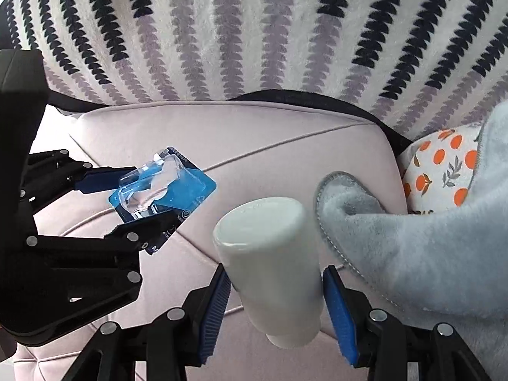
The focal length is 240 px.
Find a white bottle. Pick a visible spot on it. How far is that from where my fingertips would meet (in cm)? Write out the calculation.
Where the fingertips would meet: pixel (278, 276), depth ≈ 12.9 cm
White bottle: pixel (269, 248), depth ≈ 9.0 cm
Ahead = object depth - fingertip depth = 9.0 - 12.9 = -3.9 cm
Right of the fingertips ≈ -0.4 cm
Down from the fingertips ≈ -2.2 cm
Total distance = √(ahead² + right² + down²) = √((-3.9)² + (-0.4)² + (-2.2)²) = 4.5 cm
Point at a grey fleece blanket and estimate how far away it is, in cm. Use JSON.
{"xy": [449, 233], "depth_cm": 10.1}
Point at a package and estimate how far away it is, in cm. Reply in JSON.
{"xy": [162, 191], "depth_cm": 17.3}
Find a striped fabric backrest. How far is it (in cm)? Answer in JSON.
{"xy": [277, 30], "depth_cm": 18.0}
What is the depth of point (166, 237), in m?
0.16
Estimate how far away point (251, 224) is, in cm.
10.1
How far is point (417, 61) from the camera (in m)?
0.18
